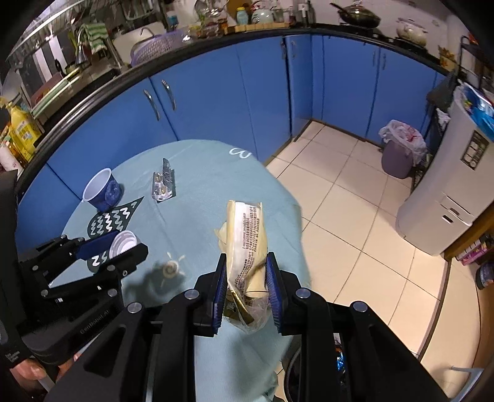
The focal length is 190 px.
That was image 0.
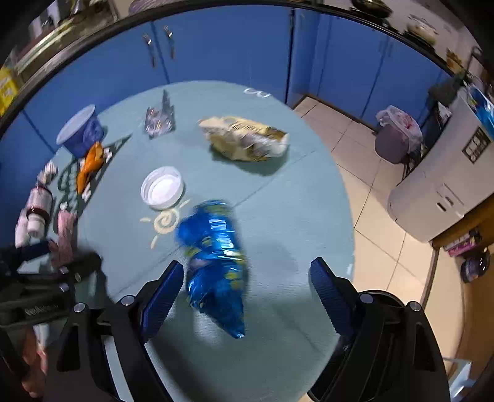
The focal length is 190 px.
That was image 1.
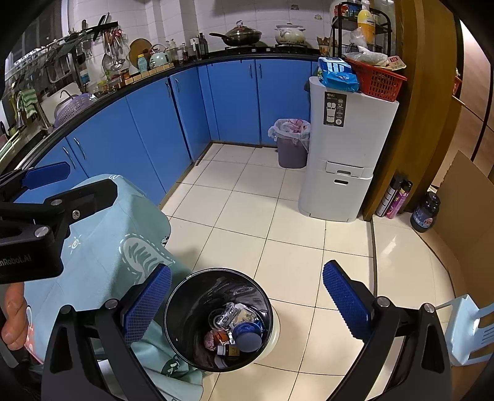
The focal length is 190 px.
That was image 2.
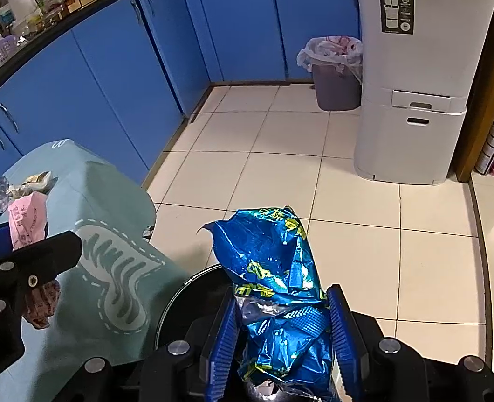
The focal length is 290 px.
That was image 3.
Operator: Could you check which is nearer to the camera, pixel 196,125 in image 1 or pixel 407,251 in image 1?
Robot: pixel 196,125 in image 1
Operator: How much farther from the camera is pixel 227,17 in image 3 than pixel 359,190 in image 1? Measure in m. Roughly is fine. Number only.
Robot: 0.36
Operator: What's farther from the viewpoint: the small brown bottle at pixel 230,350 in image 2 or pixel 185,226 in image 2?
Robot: pixel 185,226 in image 2
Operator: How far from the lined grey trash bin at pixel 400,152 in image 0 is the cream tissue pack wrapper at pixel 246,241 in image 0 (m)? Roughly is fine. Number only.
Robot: 1.17
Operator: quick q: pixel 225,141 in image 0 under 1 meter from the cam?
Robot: yes
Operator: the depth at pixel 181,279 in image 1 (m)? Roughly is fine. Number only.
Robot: 0.11
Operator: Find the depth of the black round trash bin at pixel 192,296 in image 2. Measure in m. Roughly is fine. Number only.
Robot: 0.41
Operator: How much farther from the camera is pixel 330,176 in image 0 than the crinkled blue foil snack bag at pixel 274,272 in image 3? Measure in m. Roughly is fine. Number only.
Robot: 0.91
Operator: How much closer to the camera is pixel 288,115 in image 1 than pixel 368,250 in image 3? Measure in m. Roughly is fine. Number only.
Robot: 0.58
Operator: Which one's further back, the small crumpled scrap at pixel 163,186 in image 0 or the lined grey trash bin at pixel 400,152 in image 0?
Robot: lined grey trash bin
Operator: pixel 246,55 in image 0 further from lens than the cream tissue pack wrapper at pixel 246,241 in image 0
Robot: yes
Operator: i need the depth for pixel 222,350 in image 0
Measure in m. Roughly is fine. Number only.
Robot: 0.15
